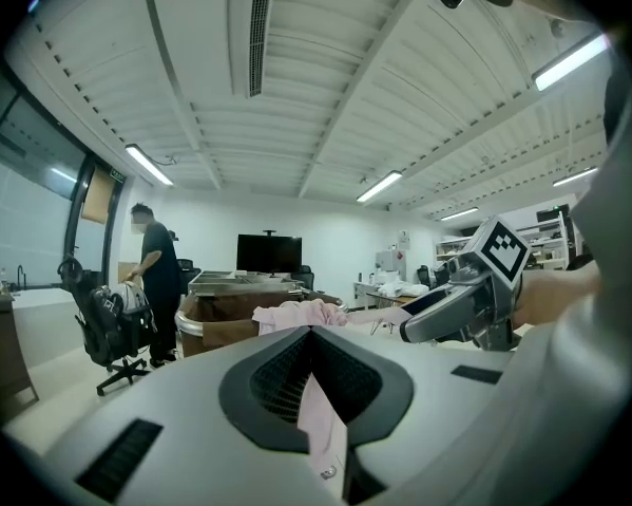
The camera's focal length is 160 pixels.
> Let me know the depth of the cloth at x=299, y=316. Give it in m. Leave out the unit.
0.3
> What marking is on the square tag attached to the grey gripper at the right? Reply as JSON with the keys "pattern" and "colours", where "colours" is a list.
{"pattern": "blocky square fiducial marker", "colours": ["black", "white"]}
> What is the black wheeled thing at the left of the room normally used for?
Sitting on at a desk
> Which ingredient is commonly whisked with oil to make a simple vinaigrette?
Vinegar
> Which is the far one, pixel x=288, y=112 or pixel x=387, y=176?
pixel x=387, y=176
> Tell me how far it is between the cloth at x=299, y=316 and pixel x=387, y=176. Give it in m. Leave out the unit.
2.7
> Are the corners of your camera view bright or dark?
The corners are dark, with a shadowy rim around the view.
